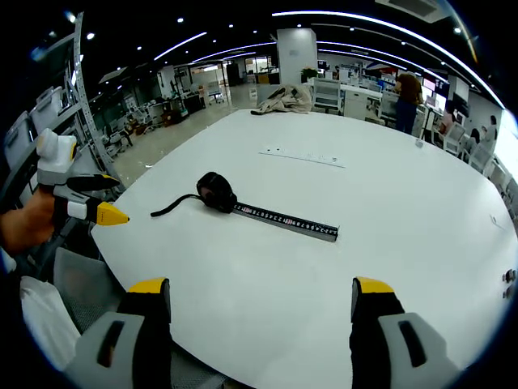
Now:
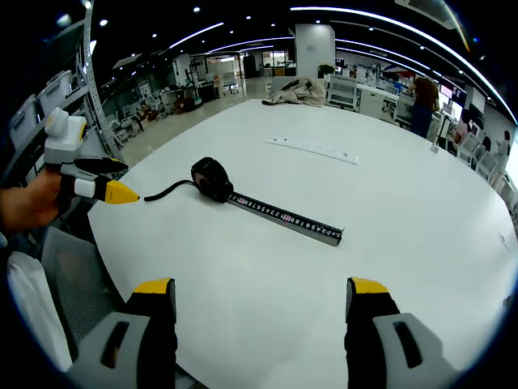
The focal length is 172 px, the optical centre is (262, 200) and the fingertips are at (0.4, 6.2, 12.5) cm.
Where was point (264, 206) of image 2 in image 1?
[267, 213]
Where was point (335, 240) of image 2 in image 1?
[332, 237]
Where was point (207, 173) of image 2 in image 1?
[213, 187]
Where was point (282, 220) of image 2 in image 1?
[284, 224]
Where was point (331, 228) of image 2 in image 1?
[328, 226]
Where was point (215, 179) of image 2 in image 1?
[222, 192]
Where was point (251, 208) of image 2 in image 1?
[255, 216]
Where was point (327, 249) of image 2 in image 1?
[325, 246]
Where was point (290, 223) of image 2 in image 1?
[292, 226]
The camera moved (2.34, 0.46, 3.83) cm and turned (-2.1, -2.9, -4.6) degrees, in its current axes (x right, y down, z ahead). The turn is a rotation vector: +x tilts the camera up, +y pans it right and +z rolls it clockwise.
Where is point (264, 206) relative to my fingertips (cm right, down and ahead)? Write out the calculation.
Match in image 1: (267, 213)
Lens distortion: small
With the camera's turn undone = (267, 213) rotated by (2.1, 2.9, 4.6) degrees = (275, 207)
Disparity in x = 275 - 264 = 11 px
Pixels from centre = 275 - 262 = 13 px
Depth = (focal length * move right - pixels from centre * move ahead) / disparity = (172 * 2.34 - 13 * 3.83) / 11 = (402.48 - 49.79) / 11 = 352.69 / 11 = 32.1 cm
Right of the camera = (x - centre x) * depth / focal length = (264 - 262) * 32.1 / 172 = 0.4 cm
Down from the camera = (y - centre y) * depth / focal length = (206 - 200) * 32.1 / 172 = 1.1 cm
Offset = (right, down, depth) - fingertips = (0.4, 1.1, 32.1) - (0.4, 6.2, 12.5) = (0.0, -5.1, 19.6) cm
Would the fingertips close on that exact spot? no
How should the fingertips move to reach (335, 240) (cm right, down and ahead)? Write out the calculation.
Match in image 1: (332, 237)
Lens distortion: small
With the camera's turn undone = (332, 237) rotated by (2.1, 2.9, 4.6) degrees = (339, 237)
Disparity in x = 339 - 335 = 4 px, too small to triangulate
Estimated depth ≈ 26.1 cm
Right of the camera ≈ 12.1 cm
Down from the camera ≈ 6.7 cm
Offset = (right, down, depth) - fingertips = (12.1, 6.7, 26.1) - (0.4, 6.2, 12.5) = (11.7, 0.5, 13.6) cm
Would the fingertips close on that exact spot? no
